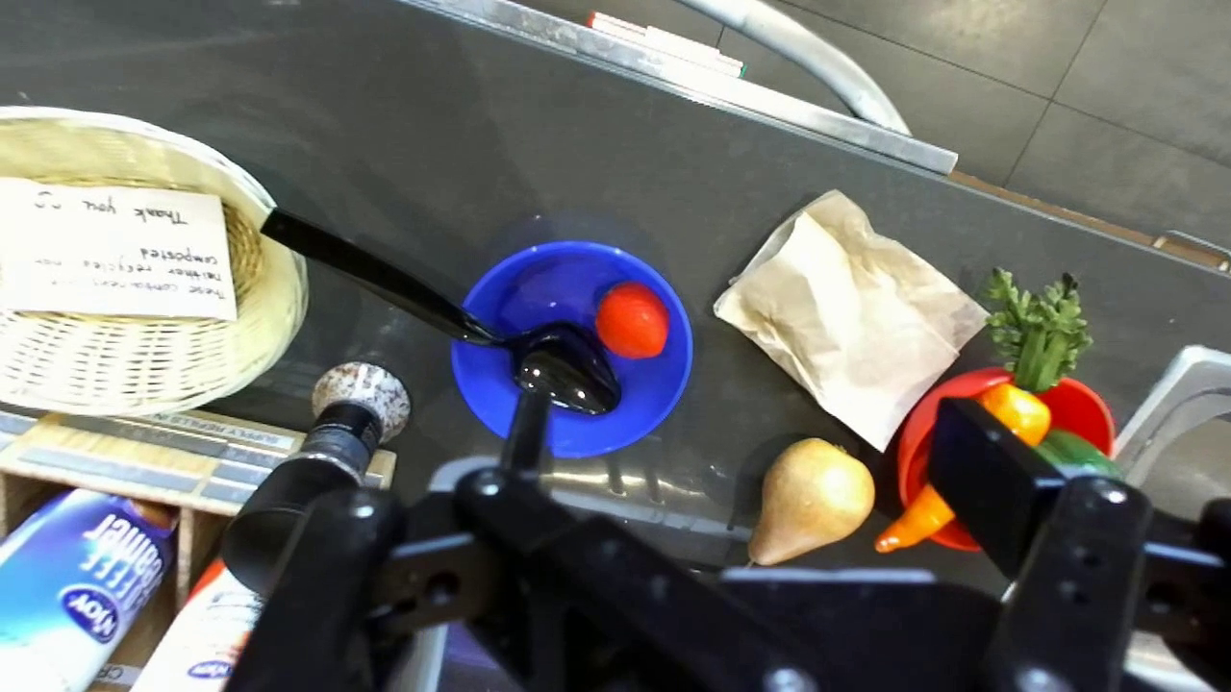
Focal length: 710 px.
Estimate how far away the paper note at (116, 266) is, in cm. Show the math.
Real span ≈ 7.6 cm
Edge pixels: (114, 316), (121, 187)
Apparent span = √((121 − 114)² + (316 − 187)²) = 129 px
Depth = focal length × real span ÷ apparent span = 710 × 7.6 ÷ 129 = 41.8 cm
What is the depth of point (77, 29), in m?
0.362
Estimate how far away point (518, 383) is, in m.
0.443
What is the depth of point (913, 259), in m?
0.433
